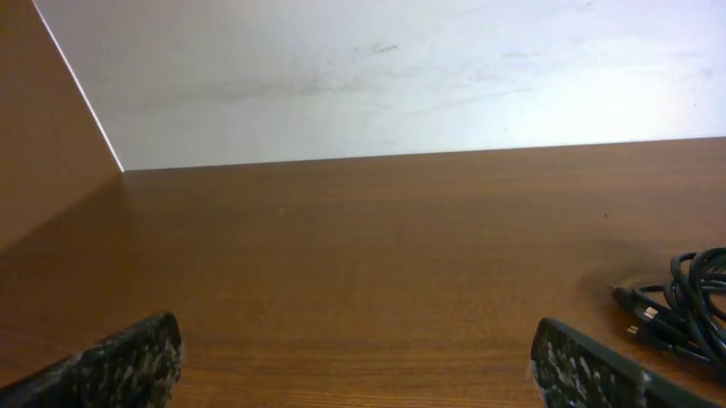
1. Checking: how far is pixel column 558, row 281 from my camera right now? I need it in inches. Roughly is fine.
13 in
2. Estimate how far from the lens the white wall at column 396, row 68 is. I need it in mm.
556 mm
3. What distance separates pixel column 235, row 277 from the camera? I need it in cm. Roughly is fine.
39 cm
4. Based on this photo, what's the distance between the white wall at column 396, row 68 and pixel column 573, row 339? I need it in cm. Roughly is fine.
53 cm
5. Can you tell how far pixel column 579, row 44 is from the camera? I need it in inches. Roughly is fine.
20 in
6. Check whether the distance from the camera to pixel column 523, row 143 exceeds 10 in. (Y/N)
Y
